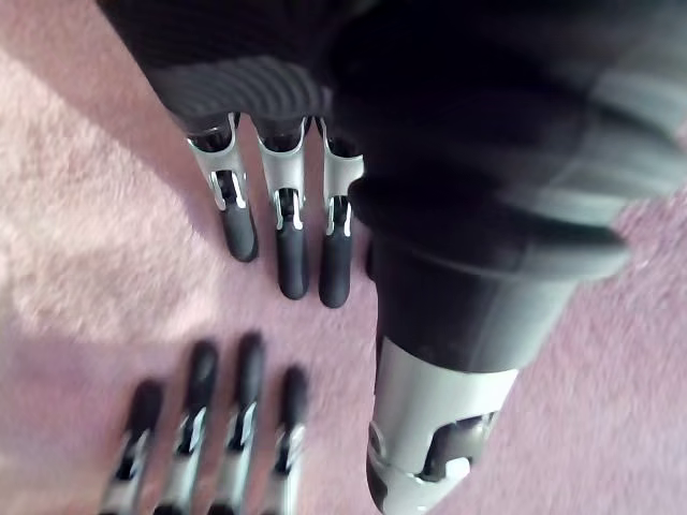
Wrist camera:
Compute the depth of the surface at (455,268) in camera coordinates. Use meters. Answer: Roughly 0.06 meters.
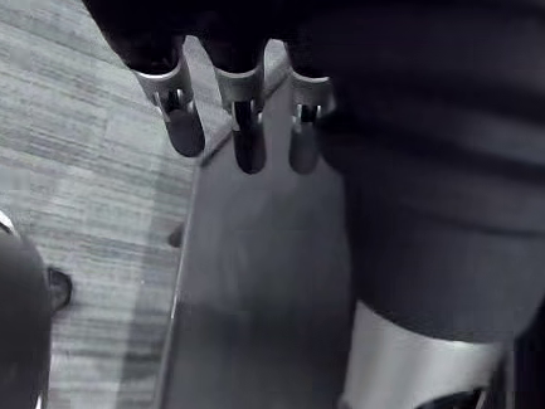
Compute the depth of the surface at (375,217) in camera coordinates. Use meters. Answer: Roughly 0.07 meters.
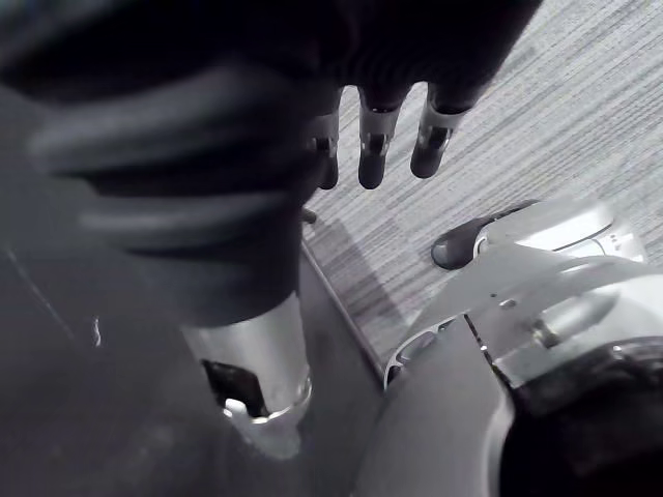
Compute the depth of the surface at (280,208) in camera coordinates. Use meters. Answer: Roughly 0.06 meters.
